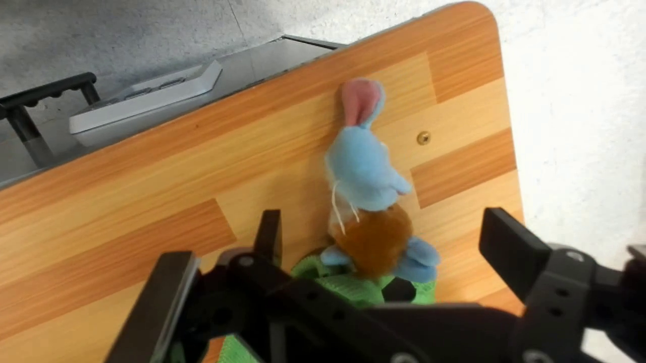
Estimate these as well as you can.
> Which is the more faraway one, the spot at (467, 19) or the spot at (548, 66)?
spot at (548, 66)
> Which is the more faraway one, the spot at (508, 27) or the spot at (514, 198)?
spot at (508, 27)
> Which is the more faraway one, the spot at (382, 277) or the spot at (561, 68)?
spot at (561, 68)
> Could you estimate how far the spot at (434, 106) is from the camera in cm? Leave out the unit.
19.5
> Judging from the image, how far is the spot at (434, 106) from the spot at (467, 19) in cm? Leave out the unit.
4.4
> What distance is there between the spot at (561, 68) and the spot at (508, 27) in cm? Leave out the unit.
15.3
